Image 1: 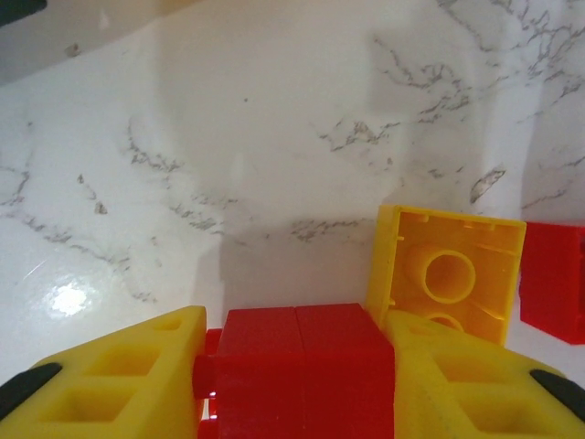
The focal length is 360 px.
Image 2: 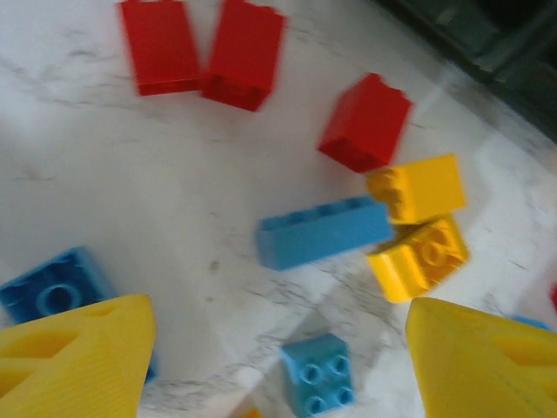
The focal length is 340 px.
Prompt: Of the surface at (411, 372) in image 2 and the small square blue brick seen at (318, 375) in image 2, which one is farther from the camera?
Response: surface at (411, 372) in image 2

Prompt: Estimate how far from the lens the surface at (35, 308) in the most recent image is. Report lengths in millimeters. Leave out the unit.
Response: 133

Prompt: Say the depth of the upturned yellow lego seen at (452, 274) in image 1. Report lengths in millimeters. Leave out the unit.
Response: 94

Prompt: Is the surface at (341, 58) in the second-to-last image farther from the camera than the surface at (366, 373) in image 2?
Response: No

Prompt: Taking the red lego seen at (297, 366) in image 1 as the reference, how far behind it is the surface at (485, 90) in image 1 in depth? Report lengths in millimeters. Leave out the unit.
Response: 37

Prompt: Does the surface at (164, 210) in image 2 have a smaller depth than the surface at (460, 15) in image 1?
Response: No

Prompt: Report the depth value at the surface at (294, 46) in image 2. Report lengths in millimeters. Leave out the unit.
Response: 196

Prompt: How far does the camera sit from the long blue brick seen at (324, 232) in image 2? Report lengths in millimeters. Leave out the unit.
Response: 160

